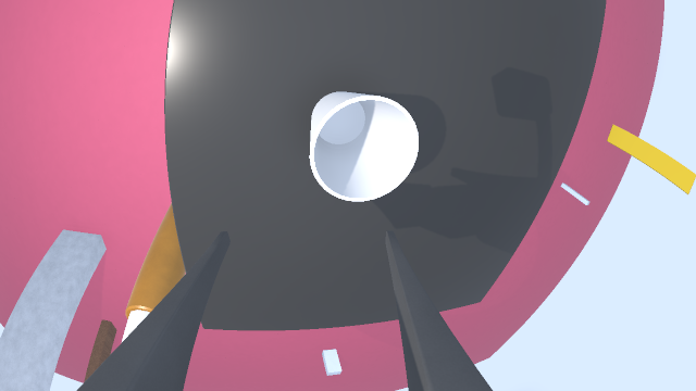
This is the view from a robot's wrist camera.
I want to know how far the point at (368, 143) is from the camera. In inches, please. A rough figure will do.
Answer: Estimated at 10in.
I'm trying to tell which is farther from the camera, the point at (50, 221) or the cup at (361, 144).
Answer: the point at (50, 221)
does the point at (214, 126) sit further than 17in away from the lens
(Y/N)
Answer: N
